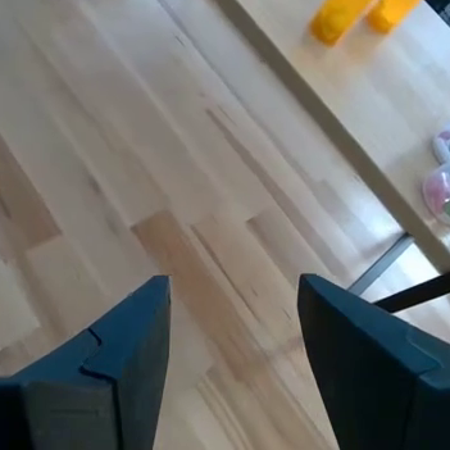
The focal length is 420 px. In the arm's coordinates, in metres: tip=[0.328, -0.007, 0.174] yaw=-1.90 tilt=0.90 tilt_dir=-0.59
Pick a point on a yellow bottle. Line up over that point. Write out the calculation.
Yellow bottle: at (326, 28)
Where the gripper would land: (124, 381)
Offset right in the picture: about 0.081 m
Offset up in the picture: about 0.188 m
Picture right, in the arm's axes = (cos(yaw), sin(yaw)) = (cos(-1.90), sin(-1.90)) = (-0.323, -0.946)
Picture up, in the arm's axes = (-sin(yaw), cos(yaw)) = (0.946, -0.323)
Move = offset right * picture right + offset up * picture up = 0.081 * (-0.323, -0.946) + 0.188 * (0.946, -0.323) = (0.152, -0.137) m
New position = tip + move = (0.328, -0.007) + (0.152, -0.137) = (0.480, -0.144) m
Length of the move = sqrt(0.152^2 + (-0.137)^2) = 0.205 m
Lined up before moving (within 0.02 m)? 0.205 >= 0.02, so no
